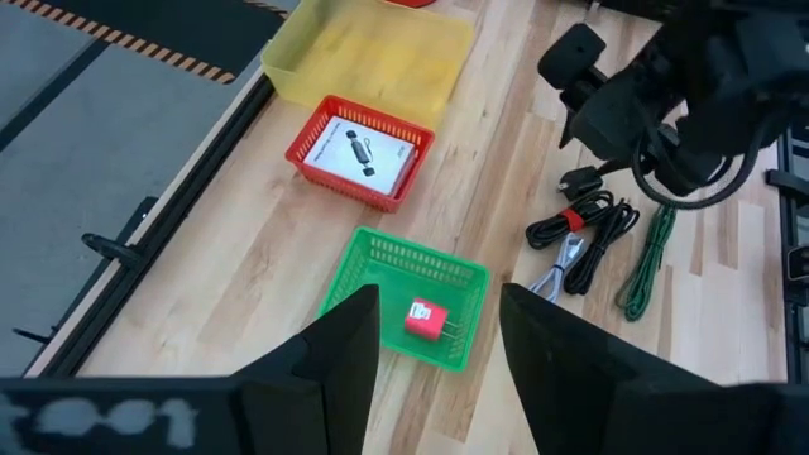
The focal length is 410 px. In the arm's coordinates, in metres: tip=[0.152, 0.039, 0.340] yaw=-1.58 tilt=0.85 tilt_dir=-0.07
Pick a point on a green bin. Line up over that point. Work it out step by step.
Green bin: at (413, 272)
Where the gripper would land: (396, 416)
Gap right in the image ≈ 0.020 m
Gap up in the image ≈ 0.154 m
Image right, in the arm's axes = (cos(yaw), sin(yaw)) = (cos(-1.58), sin(-1.58)) = (-0.009, -1.000)
Image up, in the arm's axes = (-sin(yaw), cos(yaw)) = (1.000, -0.009)
Move = gap right * image right + gap up * image up = 0.020 * (-0.009, -1.000) + 0.154 * (1.000, -0.009) = (0.154, -0.021) m
New position = tip + move = (0.152, 0.039) + (0.154, -0.021) = (0.306, 0.018) m
Length of the move = sqrt(0.154^2 + (-0.021)^2) = 0.155 m
Lined up to begin with (within 0.02 m)? 0.155 >= 0.02, so no
